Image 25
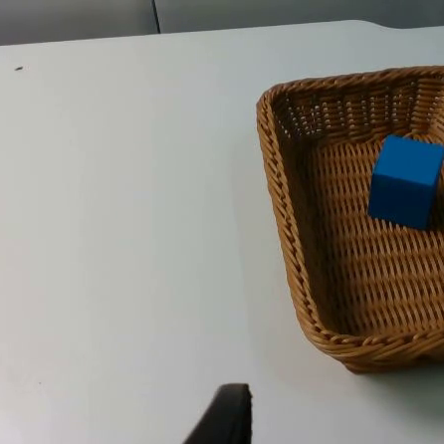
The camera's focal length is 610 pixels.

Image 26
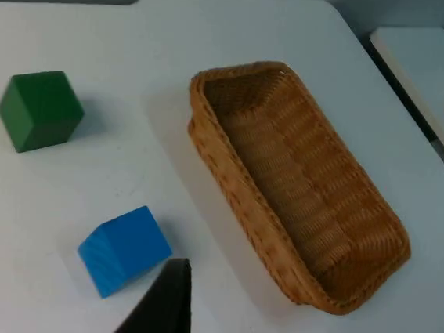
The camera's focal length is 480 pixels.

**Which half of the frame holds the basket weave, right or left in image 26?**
Right.

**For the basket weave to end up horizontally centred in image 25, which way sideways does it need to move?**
Left.

